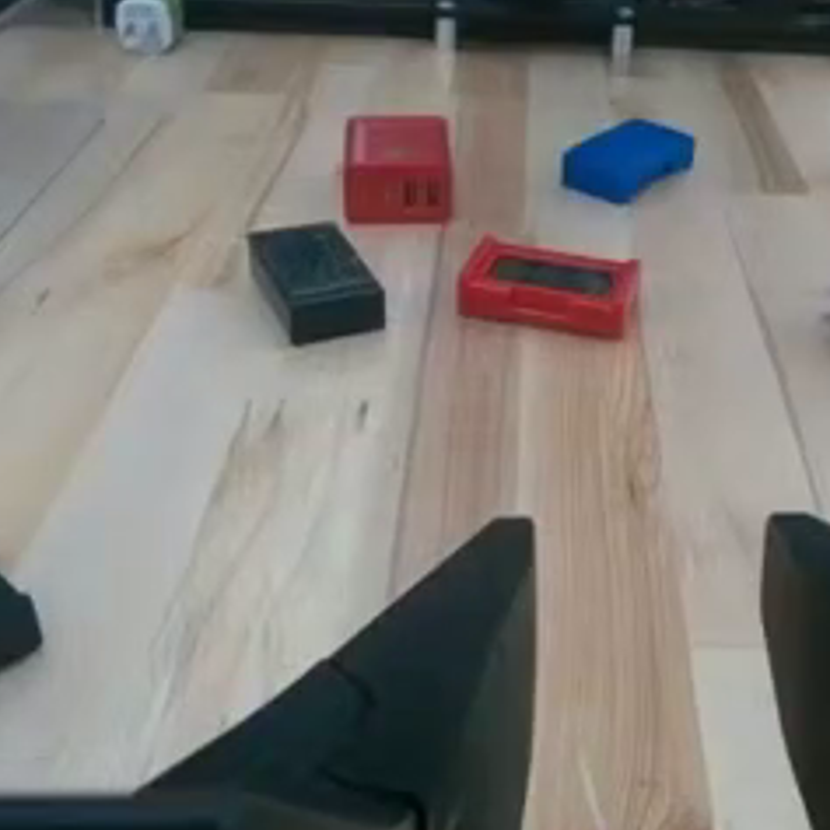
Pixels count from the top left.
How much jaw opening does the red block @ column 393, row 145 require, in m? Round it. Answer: About 0.04 m
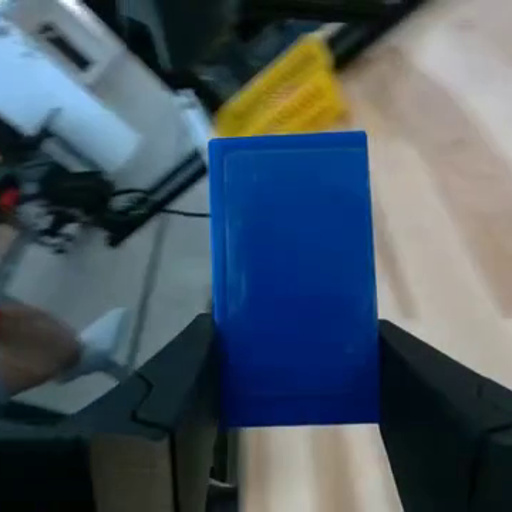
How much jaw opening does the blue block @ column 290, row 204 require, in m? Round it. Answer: About 0.03 m
